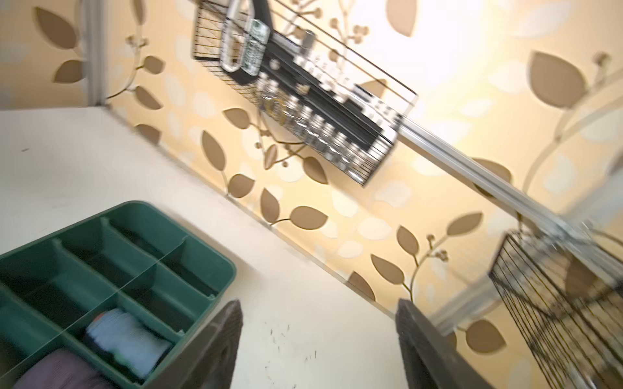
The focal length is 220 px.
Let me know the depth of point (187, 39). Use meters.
0.551 m
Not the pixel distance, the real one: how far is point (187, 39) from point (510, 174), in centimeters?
78.9 cm
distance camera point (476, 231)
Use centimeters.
48.8 cm
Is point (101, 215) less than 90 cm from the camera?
yep
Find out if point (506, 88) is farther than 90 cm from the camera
nope
